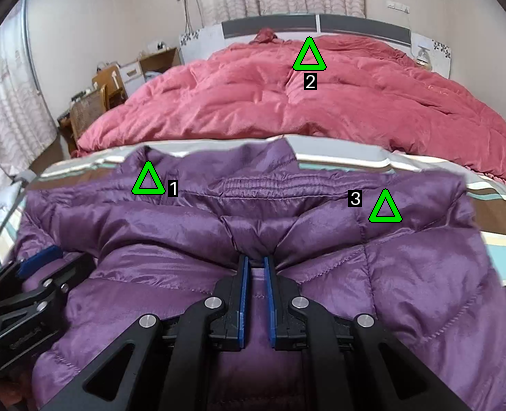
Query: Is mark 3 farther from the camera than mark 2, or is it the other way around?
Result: Mark 2, it's more distant.
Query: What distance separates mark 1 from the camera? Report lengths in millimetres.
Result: That's 148 millimetres.
